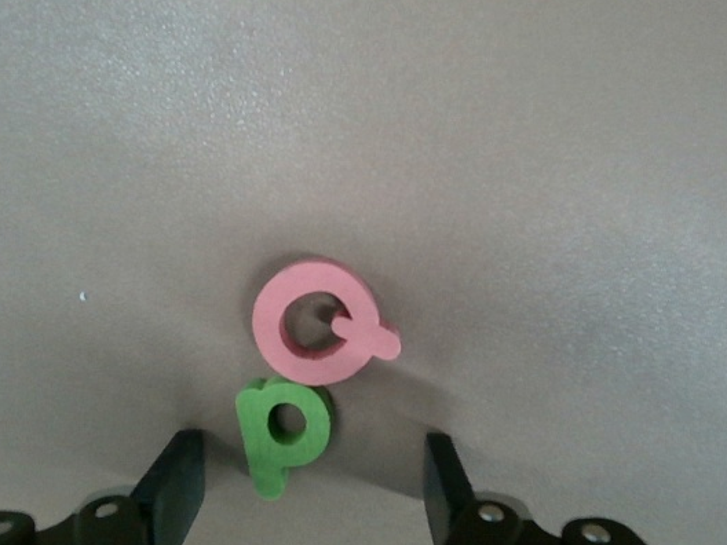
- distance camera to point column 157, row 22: 13.5cm.
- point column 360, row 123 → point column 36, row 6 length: 8.9cm.
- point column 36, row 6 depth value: 13.3cm.
